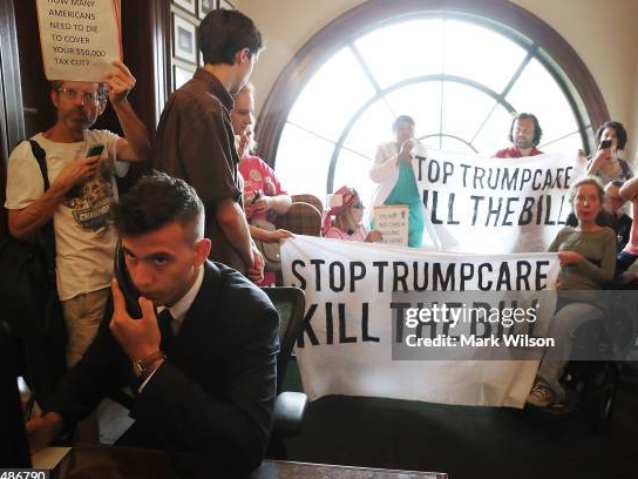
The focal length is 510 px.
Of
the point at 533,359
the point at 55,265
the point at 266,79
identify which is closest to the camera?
the point at 55,265

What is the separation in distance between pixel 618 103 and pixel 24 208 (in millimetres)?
4211

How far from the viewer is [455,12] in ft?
13.1

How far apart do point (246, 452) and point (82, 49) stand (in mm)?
1056

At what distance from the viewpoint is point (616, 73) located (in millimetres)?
3967

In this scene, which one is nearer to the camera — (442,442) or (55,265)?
(55,265)

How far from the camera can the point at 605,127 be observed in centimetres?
319

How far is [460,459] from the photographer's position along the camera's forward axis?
2039 millimetres

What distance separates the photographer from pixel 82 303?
1575 millimetres

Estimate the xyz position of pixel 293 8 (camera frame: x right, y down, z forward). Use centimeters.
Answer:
(-19, -177, 389)

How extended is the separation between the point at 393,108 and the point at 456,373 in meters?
2.65

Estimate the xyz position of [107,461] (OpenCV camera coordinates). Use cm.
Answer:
(-35, 37, 85)

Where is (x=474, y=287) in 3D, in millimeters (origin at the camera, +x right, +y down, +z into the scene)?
(719, 220, 2333)

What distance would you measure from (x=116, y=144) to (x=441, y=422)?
1.80 metres

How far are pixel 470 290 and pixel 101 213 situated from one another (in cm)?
160

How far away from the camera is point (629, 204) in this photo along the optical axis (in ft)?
12.6

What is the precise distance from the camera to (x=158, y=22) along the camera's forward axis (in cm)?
240

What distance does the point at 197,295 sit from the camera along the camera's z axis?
1.01 m

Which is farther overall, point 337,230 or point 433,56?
point 433,56

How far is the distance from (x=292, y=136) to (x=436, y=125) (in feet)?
4.11

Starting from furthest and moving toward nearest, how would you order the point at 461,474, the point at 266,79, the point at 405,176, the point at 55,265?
the point at 266,79, the point at 405,176, the point at 461,474, the point at 55,265

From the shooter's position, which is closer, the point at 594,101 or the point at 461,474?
the point at 461,474

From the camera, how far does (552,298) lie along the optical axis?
7.54 ft
